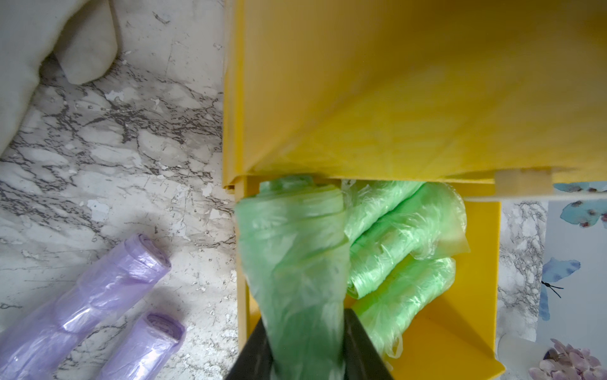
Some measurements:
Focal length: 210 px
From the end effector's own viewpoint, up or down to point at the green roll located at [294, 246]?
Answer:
up
